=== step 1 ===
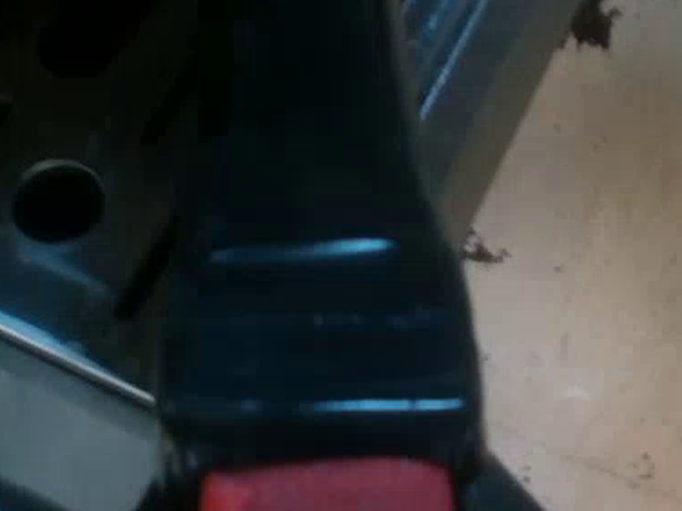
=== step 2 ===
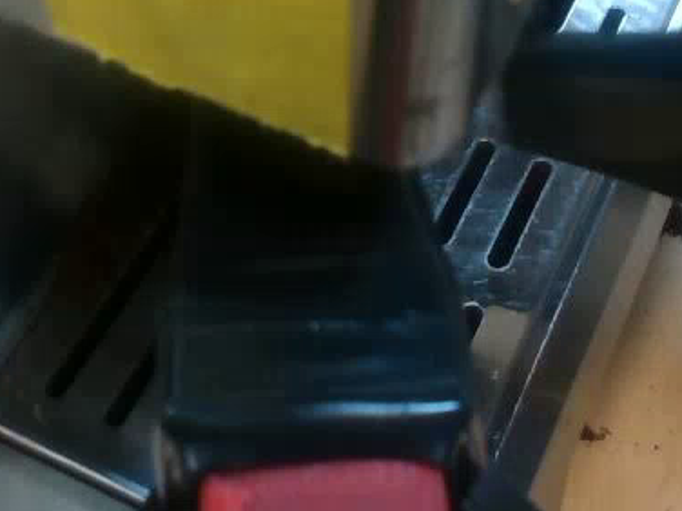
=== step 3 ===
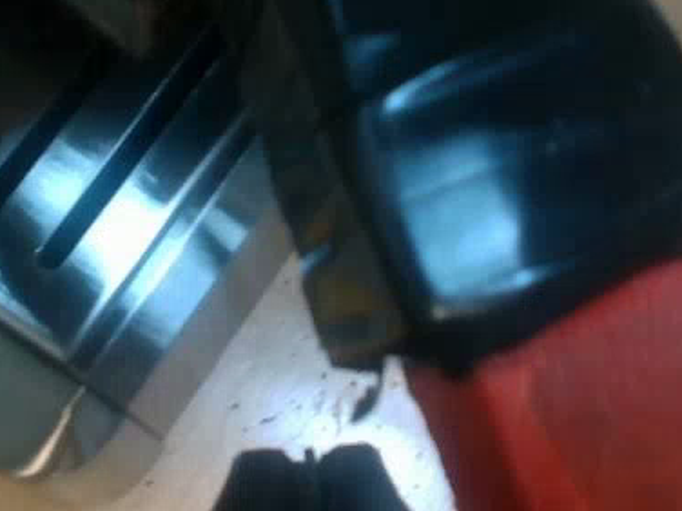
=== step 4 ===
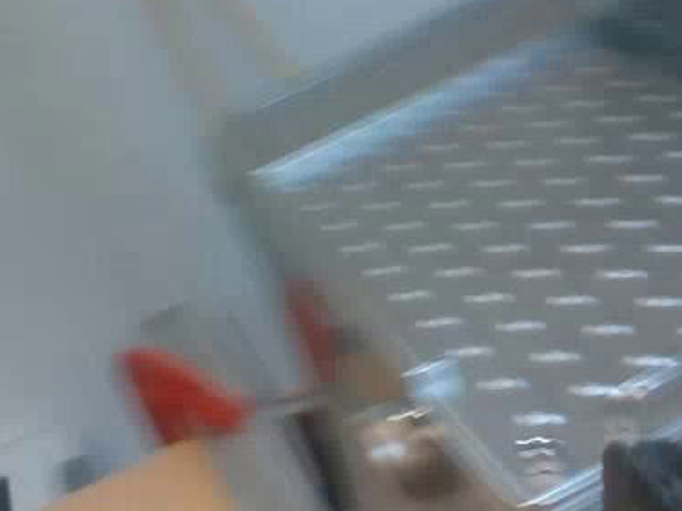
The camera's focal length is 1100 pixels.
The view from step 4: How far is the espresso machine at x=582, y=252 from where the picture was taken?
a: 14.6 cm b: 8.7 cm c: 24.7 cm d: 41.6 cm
d
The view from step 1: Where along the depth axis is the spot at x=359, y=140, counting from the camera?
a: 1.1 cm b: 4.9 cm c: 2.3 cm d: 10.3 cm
d
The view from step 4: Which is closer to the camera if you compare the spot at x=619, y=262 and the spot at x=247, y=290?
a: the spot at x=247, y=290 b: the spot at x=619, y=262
b
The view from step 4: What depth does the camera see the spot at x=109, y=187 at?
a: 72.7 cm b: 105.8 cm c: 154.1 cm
a
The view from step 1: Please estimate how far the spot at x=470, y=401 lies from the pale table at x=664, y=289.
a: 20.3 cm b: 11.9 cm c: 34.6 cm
a
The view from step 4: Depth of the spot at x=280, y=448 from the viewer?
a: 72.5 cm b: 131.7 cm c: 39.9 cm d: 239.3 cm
a
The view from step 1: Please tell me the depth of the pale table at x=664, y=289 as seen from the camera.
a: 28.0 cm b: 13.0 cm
a
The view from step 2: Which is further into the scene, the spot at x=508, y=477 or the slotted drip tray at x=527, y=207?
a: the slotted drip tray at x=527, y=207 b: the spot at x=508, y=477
a
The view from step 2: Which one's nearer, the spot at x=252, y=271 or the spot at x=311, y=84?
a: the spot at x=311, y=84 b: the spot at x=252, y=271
a
